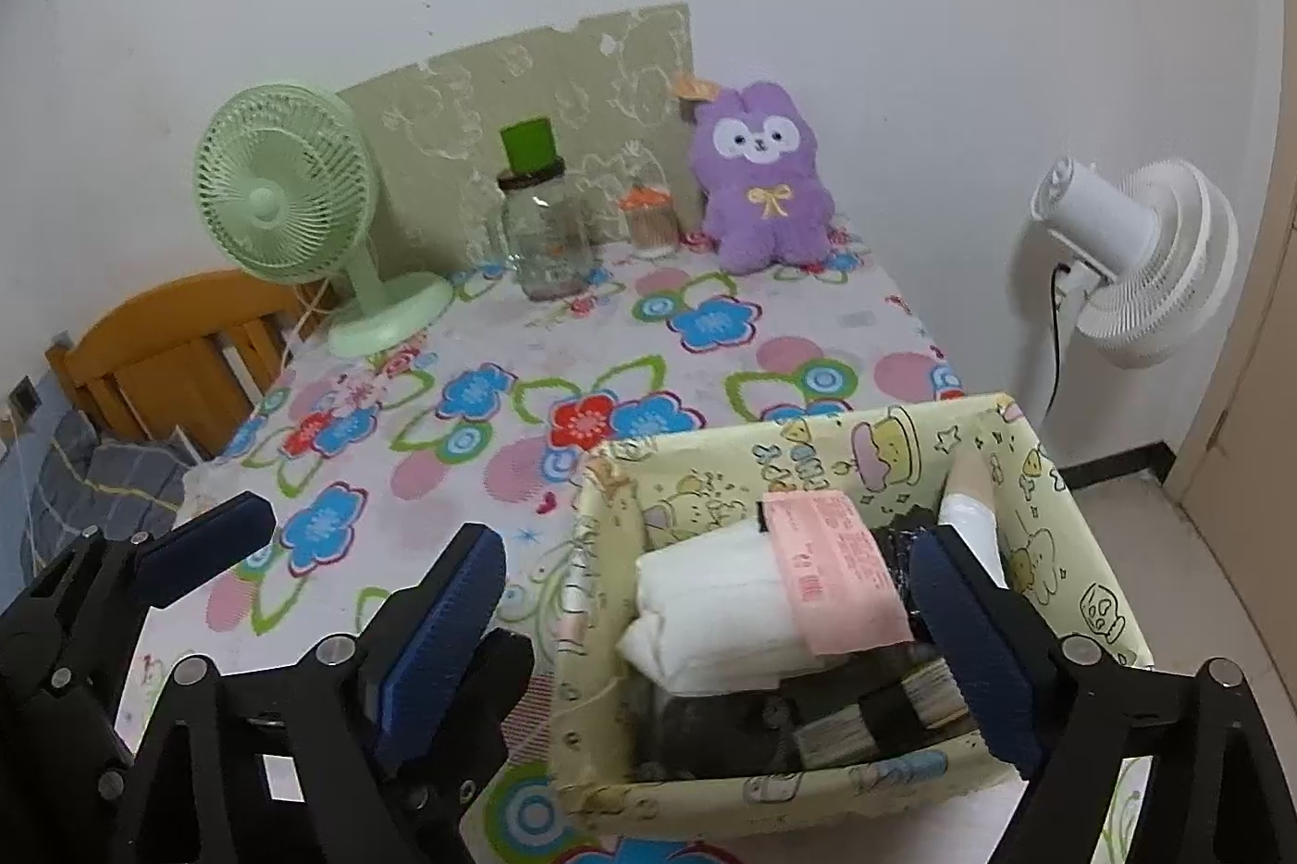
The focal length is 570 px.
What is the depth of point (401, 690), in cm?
6.5
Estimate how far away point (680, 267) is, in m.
0.611
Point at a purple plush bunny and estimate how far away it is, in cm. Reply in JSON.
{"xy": [765, 179], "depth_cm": 55.1}
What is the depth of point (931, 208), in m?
0.708
